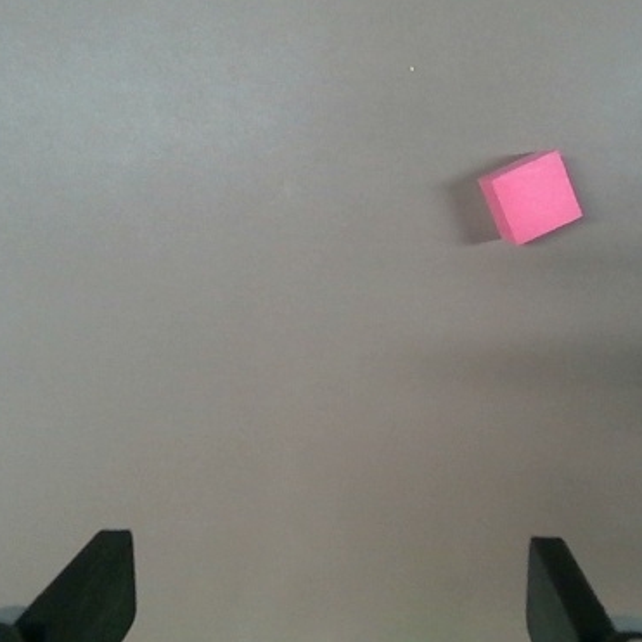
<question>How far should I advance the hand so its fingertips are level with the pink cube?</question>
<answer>approximately 40.6 centimetres</answer>
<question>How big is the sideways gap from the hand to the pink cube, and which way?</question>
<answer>right by 13.8 centimetres</answer>
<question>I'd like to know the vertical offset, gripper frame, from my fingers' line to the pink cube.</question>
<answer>up by 13.3 centimetres</answer>
